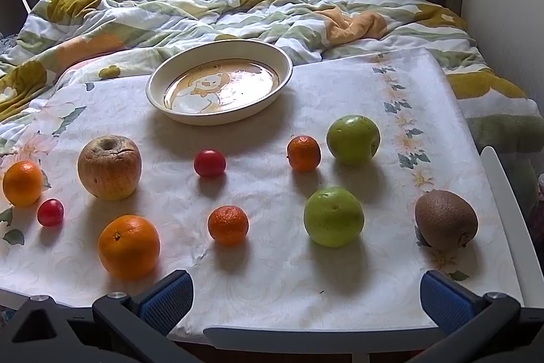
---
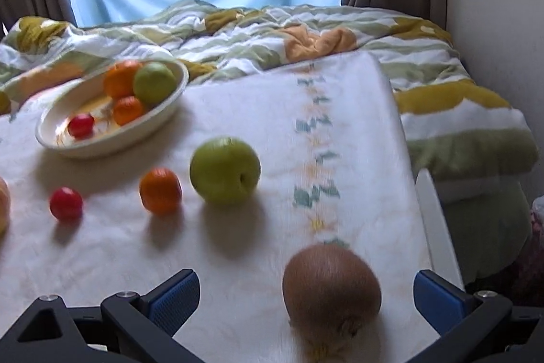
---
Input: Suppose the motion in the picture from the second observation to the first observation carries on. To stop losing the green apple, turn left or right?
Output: right
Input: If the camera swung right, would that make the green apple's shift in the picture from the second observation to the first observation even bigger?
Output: no
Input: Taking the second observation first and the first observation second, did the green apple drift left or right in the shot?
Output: right
